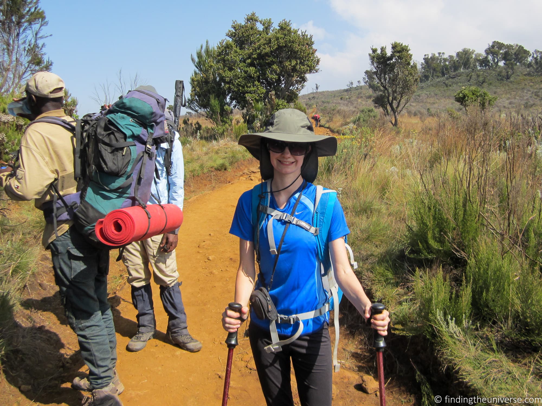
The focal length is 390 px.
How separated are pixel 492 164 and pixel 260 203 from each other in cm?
343

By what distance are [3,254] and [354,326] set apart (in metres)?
3.58

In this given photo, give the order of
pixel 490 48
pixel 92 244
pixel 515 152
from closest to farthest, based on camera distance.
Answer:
pixel 92 244
pixel 515 152
pixel 490 48

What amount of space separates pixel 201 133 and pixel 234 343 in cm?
1409

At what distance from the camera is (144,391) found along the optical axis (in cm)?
295

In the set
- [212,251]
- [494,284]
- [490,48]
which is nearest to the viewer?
[494,284]

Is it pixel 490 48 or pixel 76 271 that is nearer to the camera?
pixel 76 271

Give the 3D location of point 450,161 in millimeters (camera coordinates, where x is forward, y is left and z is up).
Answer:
(4906, -2282, 524)

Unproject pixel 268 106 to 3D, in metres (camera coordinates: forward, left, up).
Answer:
(17.75, 0.13, 4.45)

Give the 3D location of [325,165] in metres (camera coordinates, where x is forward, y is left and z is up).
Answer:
(7.84, -1.10, 0.76)

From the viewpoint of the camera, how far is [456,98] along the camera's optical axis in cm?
2162

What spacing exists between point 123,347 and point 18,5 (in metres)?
22.1

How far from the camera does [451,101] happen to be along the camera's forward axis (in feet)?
124

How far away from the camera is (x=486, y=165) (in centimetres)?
343

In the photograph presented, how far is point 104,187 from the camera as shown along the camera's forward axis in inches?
94.5

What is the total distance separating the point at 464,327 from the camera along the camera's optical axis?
2916 millimetres

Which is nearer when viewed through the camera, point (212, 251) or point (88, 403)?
point (88, 403)

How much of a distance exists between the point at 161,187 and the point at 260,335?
1.79 metres

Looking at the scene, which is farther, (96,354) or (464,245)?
(464,245)

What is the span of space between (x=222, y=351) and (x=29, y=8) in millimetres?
22842

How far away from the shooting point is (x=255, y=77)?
19062 mm

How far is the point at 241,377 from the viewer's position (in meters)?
3.25

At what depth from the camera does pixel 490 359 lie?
262cm
